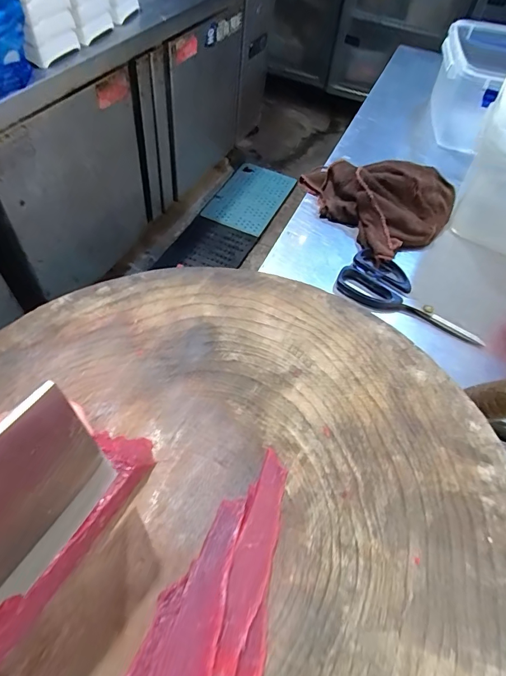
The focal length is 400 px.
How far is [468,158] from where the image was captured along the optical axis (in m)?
0.685

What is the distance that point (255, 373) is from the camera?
0.974 feet

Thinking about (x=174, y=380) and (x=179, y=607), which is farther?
(x=174, y=380)

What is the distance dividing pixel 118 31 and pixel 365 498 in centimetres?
113.6

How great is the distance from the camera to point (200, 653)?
185mm

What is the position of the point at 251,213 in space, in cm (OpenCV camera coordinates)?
(-0.9, -57.8, 183.9)

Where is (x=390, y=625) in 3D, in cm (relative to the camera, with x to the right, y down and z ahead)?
(7.3, 15.2, 21.0)

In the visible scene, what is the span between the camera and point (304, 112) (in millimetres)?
2221

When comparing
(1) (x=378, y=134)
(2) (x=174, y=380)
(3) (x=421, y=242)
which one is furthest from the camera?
(1) (x=378, y=134)

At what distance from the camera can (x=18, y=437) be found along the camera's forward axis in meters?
0.137

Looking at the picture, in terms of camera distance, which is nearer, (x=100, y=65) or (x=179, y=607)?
(x=179, y=607)

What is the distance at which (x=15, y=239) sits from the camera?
93.5cm

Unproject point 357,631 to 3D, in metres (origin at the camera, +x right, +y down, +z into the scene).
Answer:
(0.055, 0.154, 0.208)

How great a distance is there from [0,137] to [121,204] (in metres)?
0.454

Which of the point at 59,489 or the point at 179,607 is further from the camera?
the point at 179,607

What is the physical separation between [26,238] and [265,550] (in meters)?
0.994

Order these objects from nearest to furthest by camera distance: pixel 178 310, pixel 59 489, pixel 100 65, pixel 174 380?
pixel 59 489 < pixel 174 380 < pixel 178 310 < pixel 100 65

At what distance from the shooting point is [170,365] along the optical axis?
295 millimetres

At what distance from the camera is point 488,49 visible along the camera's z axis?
0.773 m

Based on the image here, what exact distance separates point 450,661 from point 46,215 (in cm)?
108.9

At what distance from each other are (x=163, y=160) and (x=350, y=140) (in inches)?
32.44

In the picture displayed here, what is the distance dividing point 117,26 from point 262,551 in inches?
45.65

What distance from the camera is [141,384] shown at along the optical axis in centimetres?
28.4
